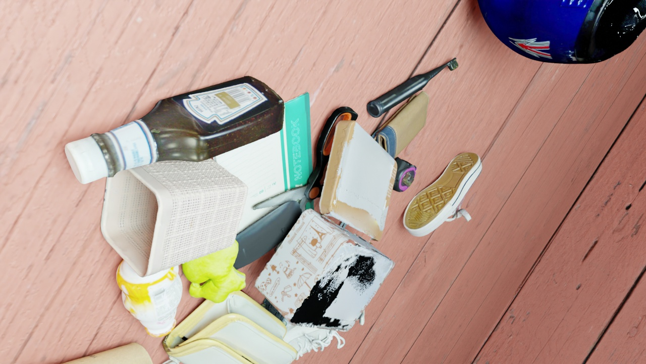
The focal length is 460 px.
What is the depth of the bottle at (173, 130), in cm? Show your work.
Edge pixels: (68, 162), (282, 101)
True size ≈ 20.7 cm
Size in the image = √((282 - 68)² + (162 - 101)²) = 223 px
Distance = focal length × true size / size in the image = 460 × 20.7 / 223 = 42.7 cm
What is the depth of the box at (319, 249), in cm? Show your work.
Edge pixels: (383, 148), (293, 324)
True size ≈ 27.4 cm
Size in the image = √((383 - 293)² + (324 - 148)²) = 198 px
Distance = focal length × true size / size in the image = 460 × 27.4 / 198 = 63.7 cm
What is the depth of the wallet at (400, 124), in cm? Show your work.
Edge pixels: (428, 96), (381, 146)
True size ≈ 11.2 cm
Size in the image = √((428 - 381)² + (146 - 96)²) = 69 px
Distance = focal length × true size / size in the image = 460 × 11.2 / 69 = 74.7 cm
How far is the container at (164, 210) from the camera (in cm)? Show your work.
Edge pixels: (101, 214), (242, 214)
True size ≈ 14.3 cm
Size in the image = 242 - 101 = 141 px
Distance = focal length × true size / size in the image = 460 × 14.3 / 141 = 46.7 cm
